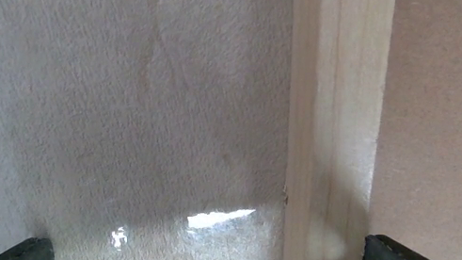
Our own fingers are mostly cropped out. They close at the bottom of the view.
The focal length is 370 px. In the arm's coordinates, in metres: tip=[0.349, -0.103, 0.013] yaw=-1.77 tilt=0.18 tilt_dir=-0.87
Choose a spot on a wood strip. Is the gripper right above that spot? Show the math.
Wood strip: pixel (336, 88)
Spot straight below the gripper: (203, 243)
Gap right in the picture ~ 0.027 m
Gap up in the picture ~ 0.045 m
Picture right, in the arm's axes = (cos(yaw), sin(yaw)) = (cos(-1.77), sin(-1.77)) = (-0.198, -0.980)
Picture up, in the arm's axes = (-sin(yaw), cos(yaw)) = (0.980, -0.198)
Move = gap right * picture right + gap up * picture up = 0.027 * (-0.198, -0.980) + 0.045 * (0.980, -0.198) = (0.039, -0.035) m
Goal = tip + move = (0.349, -0.103) + (0.039, -0.035) = (0.388, -0.138) m
Length of the move = sqrt(0.039**2 + (-0.035)**2) = 0.052 m
Lined up (within 0.02 m)? 0.052 >= 0.02, so no
